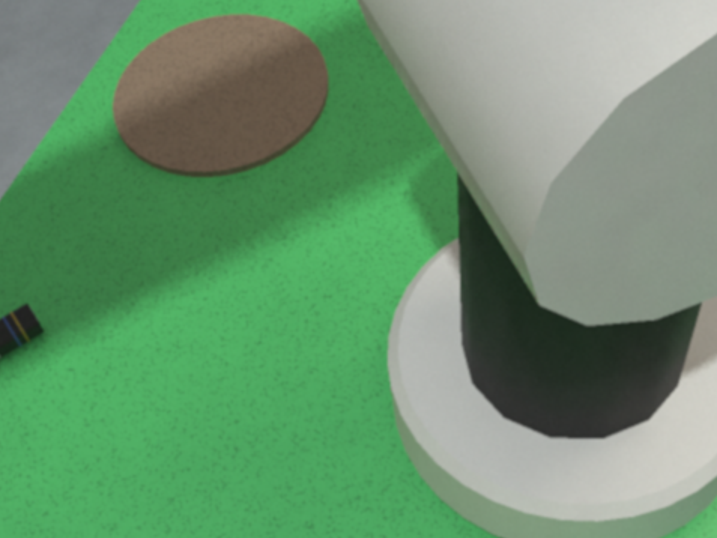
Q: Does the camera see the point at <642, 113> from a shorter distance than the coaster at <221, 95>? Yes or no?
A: Yes.
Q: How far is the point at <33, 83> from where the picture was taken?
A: Approx. 150.3 centimetres.
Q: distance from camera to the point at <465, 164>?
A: Approx. 25.4 centimetres.
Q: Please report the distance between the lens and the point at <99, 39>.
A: Approx. 154.2 centimetres.
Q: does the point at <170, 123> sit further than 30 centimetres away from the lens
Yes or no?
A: Yes.
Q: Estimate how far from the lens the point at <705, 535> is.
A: Approx. 37.9 centimetres.
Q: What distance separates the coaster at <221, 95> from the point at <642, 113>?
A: Approx. 33.2 centimetres.
